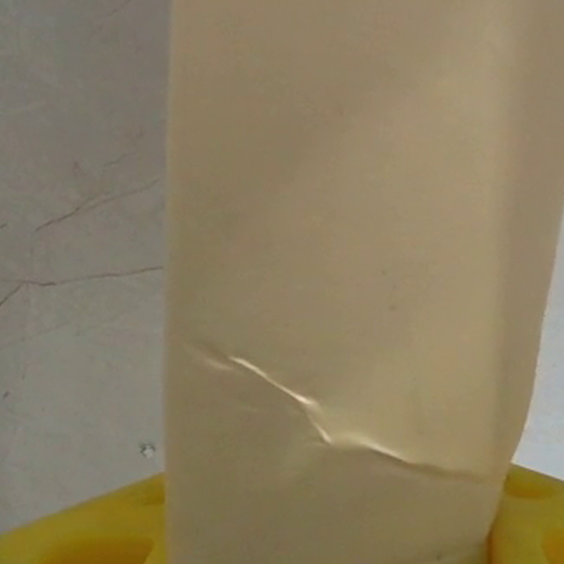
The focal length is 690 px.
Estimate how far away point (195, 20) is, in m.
0.058
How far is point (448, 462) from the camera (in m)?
0.065
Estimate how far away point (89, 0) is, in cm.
19.4
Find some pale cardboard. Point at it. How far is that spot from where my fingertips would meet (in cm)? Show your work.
Where the fingertips would meet: at (342, 495), depth: about 9.3 cm
Pale cardboard: at (383, 18), depth: about 5.7 cm
Ahead = object depth - fingertip depth = 5.7 - 9.3 = -3.6 cm
Right of the fingertips: about 0.3 cm
Down from the fingertips: about -5.4 cm
Total distance = sqrt(ahead^2 + right^2 + down^2) = sqrt((-3.6)^2 + 0.3^2 + (-5.4)^2) = 6.5 cm
